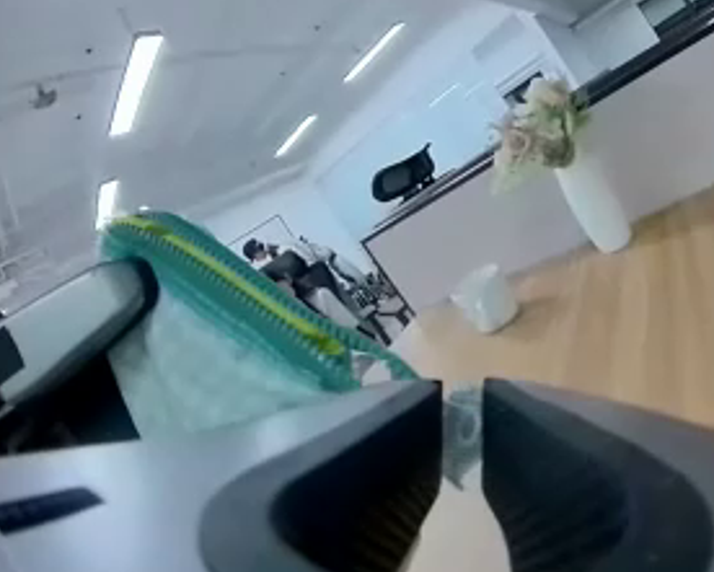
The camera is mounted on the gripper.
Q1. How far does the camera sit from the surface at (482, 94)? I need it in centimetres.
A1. 421.3 cm

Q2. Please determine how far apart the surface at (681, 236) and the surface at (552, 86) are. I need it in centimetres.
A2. 30.3 cm

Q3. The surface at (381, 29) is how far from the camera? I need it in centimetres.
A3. 427.3 cm

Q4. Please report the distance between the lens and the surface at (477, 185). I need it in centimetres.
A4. 75.7 cm

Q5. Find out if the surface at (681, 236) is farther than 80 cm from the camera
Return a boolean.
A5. false

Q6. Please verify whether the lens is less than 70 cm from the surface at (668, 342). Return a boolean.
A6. true

